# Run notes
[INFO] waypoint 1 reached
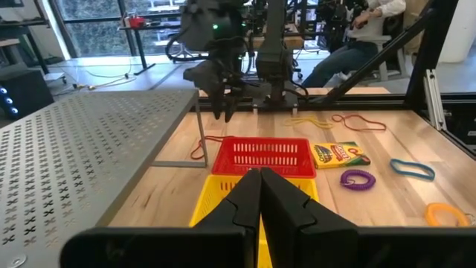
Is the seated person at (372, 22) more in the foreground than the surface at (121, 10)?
yes
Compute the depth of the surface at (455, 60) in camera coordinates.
3.19 m
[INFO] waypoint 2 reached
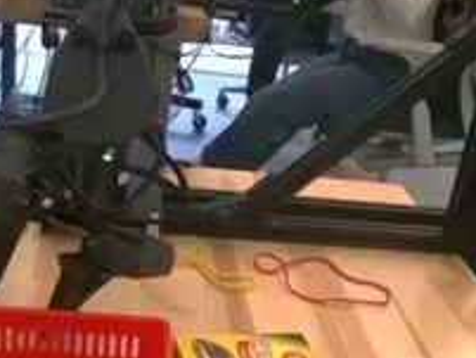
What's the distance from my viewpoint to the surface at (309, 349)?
0.54 m
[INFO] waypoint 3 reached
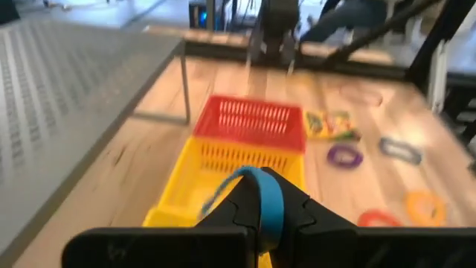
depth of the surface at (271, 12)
0.53 m
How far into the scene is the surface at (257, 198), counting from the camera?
0.07 m
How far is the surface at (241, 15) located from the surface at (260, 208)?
3.02 m
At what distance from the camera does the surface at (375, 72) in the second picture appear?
2.25 m
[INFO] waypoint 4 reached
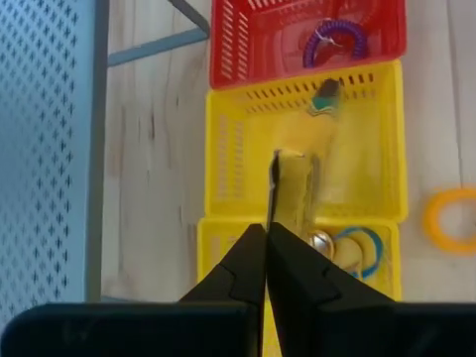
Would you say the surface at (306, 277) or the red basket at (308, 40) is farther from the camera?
the red basket at (308, 40)
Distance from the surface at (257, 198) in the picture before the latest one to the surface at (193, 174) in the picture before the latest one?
0.27 m
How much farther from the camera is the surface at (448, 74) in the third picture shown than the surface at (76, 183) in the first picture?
0.40 m
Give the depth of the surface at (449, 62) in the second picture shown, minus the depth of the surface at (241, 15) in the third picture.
-2.06 m
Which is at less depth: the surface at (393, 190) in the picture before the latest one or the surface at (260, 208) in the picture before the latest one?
the surface at (260, 208) in the picture before the latest one
